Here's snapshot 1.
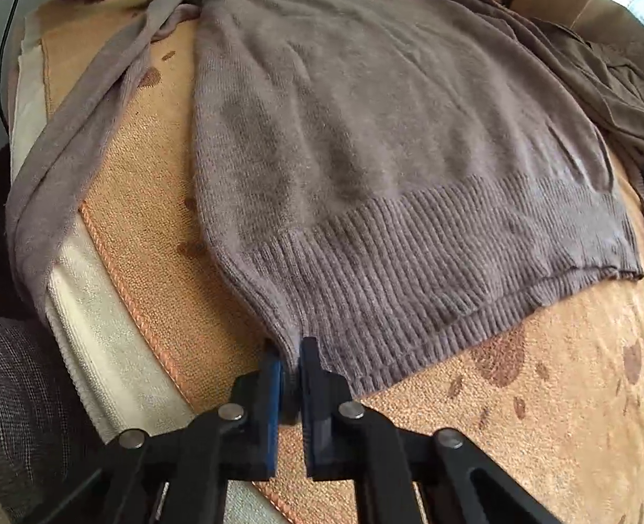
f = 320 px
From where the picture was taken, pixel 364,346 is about 12.6cm away.
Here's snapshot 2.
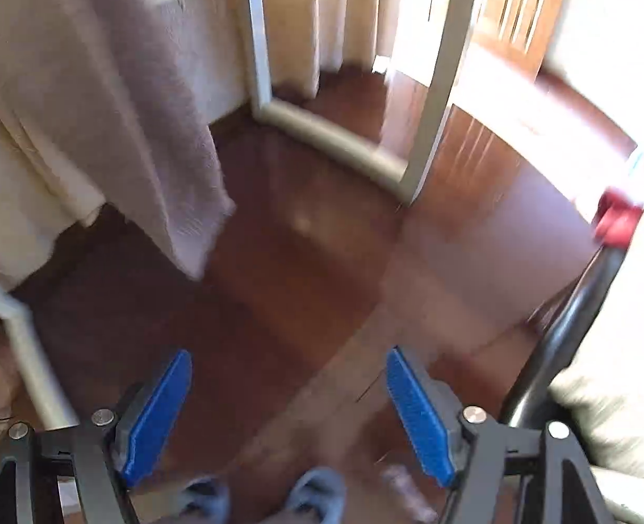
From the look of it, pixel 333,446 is 62.9cm from the camera.
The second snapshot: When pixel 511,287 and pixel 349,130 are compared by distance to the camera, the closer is pixel 511,287.
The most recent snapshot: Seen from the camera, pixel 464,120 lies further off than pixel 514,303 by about 36.2cm.
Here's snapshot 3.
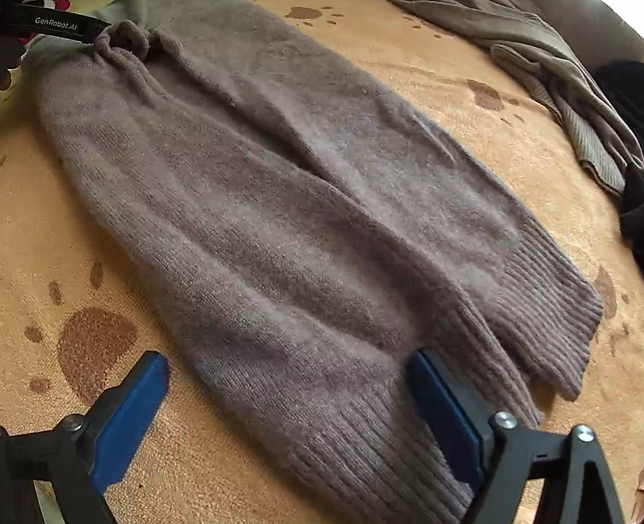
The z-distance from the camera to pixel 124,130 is 14.1cm.
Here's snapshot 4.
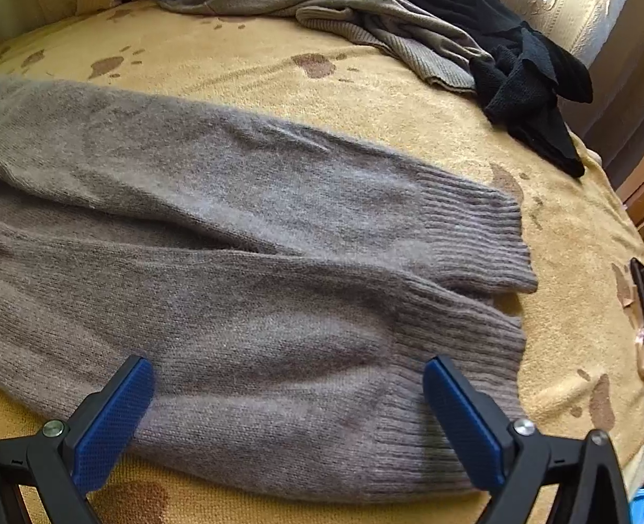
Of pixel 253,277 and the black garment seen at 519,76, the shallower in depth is pixel 253,277.
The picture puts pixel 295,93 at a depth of 20.7cm.
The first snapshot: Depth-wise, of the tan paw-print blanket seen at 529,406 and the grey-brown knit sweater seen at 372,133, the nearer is the tan paw-print blanket.
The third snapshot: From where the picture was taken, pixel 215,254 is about 11.8cm away.
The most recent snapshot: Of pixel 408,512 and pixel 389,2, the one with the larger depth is pixel 389,2.
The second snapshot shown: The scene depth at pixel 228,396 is 65.5cm.
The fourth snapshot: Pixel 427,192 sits 16.3cm from the camera.
